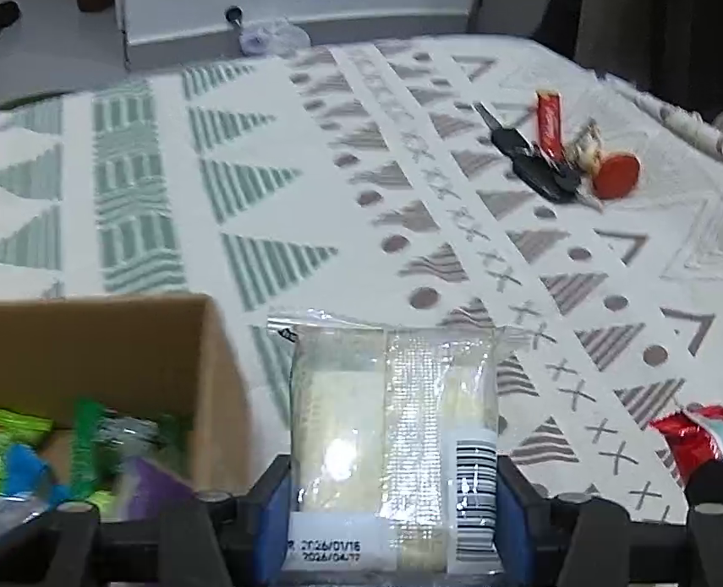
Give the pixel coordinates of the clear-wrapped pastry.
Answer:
[391,430]

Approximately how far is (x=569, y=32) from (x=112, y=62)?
1.203 metres

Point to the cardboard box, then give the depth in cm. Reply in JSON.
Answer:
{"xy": [62, 338], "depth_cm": 26.1}

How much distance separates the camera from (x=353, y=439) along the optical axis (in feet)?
0.465

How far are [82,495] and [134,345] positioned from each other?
74 millimetres

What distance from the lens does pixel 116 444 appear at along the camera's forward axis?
0.269 metres

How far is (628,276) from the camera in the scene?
41.7cm

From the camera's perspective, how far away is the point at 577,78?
0.567 metres

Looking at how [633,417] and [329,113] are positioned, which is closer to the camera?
[633,417]

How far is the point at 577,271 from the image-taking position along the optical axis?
0.417 meters

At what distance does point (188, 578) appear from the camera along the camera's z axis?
74mm

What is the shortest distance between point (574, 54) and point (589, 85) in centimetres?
14.4

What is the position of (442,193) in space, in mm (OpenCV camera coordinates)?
(60, -75, 465)

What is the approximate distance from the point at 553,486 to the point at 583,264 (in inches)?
6.80

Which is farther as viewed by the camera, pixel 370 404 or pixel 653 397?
pixel 653 397

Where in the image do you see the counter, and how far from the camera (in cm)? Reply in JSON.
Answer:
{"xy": [249, 195], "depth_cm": 45.2}

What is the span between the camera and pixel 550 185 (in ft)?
1.546

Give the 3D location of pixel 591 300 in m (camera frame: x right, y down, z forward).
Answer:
(0.153, 0.004, 0.401)

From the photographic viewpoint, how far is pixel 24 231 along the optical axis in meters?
0.422
